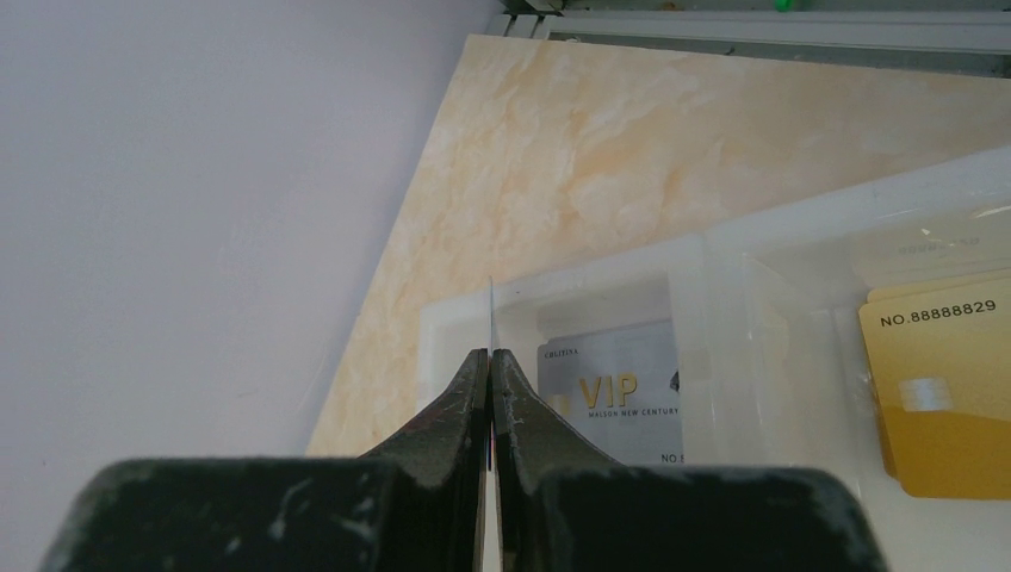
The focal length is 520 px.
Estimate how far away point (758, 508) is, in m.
0.032
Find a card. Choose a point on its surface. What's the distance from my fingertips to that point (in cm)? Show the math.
Where the fingertips would meet: pixel (491, 360), depth ~ 14.9 cm
Card: pixel (938, 330), depth ~ 13.9 cm
Forward = object depth - fingertip depth = 13.9 - 14.9 = -1.0 cm
Right of the fingertips ~ 12.2 cm
Down from the fingertips ~ -0.9 cm
Straight-line distance = sqrt(forward**2 + right**2 + down**2) = sqrt((-1.0)**2 + 12.2**2 + (-0.9)**2) = 12.3 cm
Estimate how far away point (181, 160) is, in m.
0.297
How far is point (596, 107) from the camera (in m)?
0.270
